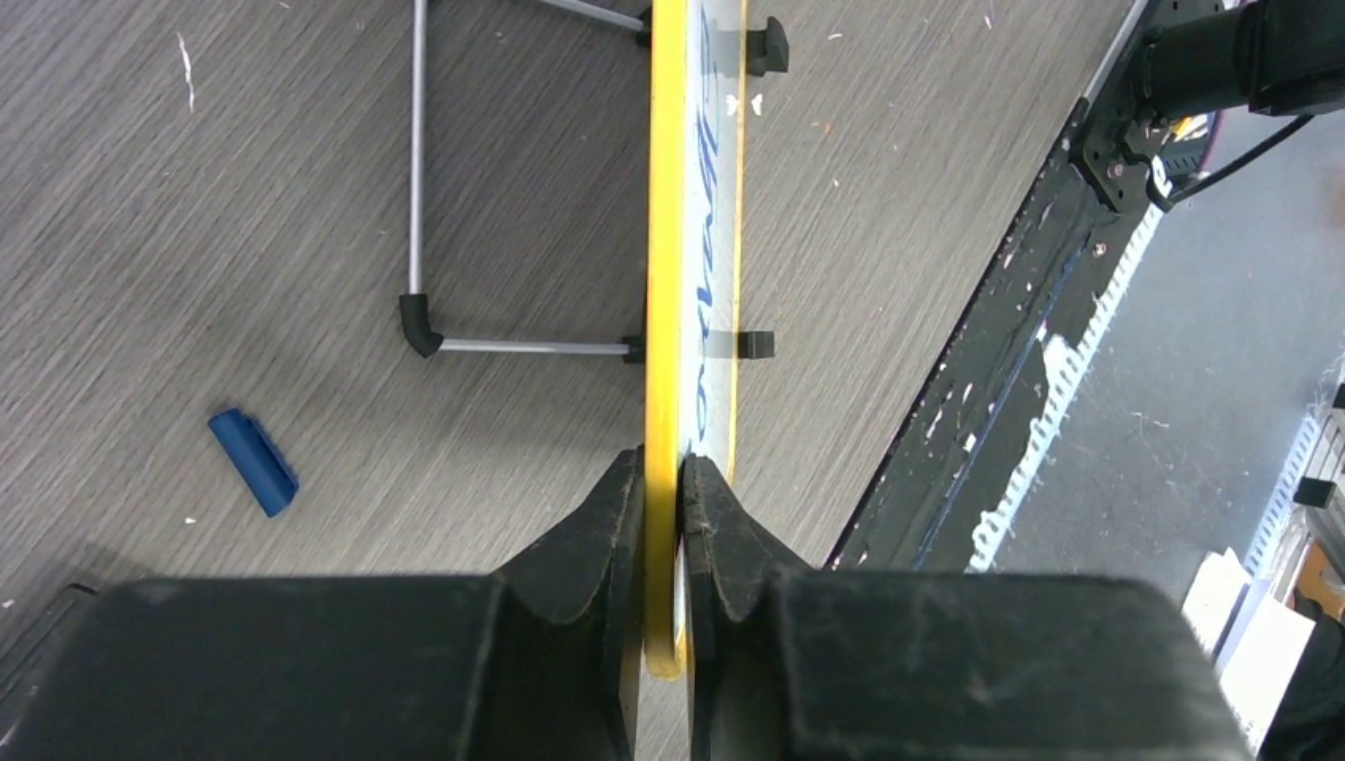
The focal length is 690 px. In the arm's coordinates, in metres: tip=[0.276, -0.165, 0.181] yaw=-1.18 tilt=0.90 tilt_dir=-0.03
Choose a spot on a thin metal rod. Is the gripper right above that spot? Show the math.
Thin metal rod: at (487, 347)
Where the gripper would land: (491, 401)
Offset right in the image ≈ -0.002 m
Offset up in the image ≈ 0.024 m
Image right, in the arm's axes = (cos(yaw), sin(yaw)) = (cos(-1.18), sin(-1.18)) = (0.381, -0.925)
Image up, in the arm's axes = (-sin(yaw), cos(yaw)) = (0.925, 0.381)
Move = offset right * image right + offset up * image up = -0.002 * (0.381, -0.925) + 0.024 * (0.925, 0.381) = (0.021, 0.011) m
New position = tip + move = (0.276, -0.165) + (0.021, 0.011) = (0.297, -0.154) m
Distance to move = sqrt(0.021^2 + 0.011^2) = 0.024 m
Lined up (within 0.02 m)? 0.024 >= 0.02, so no
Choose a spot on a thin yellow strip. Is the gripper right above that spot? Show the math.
Thin yellow strip: at (660, 292)
Where the gripper would land: (491, 401)
Offset right in the image ≈ -0.011 m (measured in the arm's xy plane; from this camera angle, the point appears right of the landing spot)
Offset up in the image ≈ 0.036 m
Image right, in the arm's axes = (cos(yaw), sin(yaw)) = (cos(-1.18), sin(-1.18)) = (0.381, -0.925)
Image up, in the arm's axes = (-sin(yaw), cos(yaw)) = (0.925, 0.381)
Move = offset right * image right + offset up * image up = -0.011 * (0.381, -0.925) + 0.036 * (0.925, 0.381) = (0.029, 0.024) m
New position = tip + move = (0.276, -0.165) + (0.029, 0.024) = (0.305, -0.141) m
Distance to move = sqrt(0.029^2 + 0.024^2) = 0.038 m
Lined up (within 0.02 m)? 0.038 >= 0.02, so no
